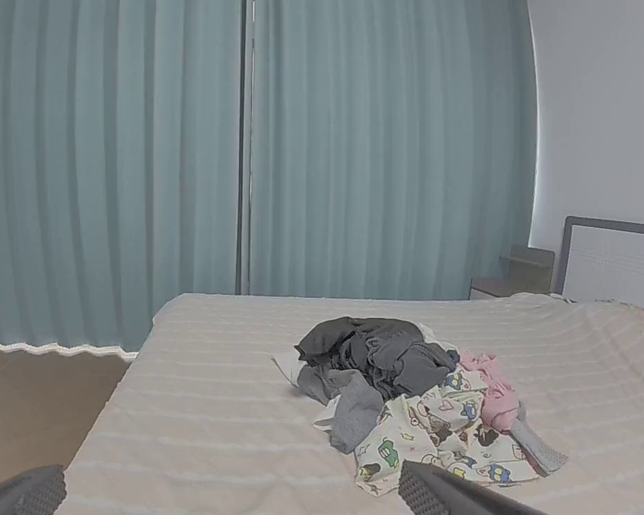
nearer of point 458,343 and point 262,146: point 458,343
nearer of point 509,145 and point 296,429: point 296,429
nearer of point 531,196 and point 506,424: point 506,424
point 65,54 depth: 4.5 ft
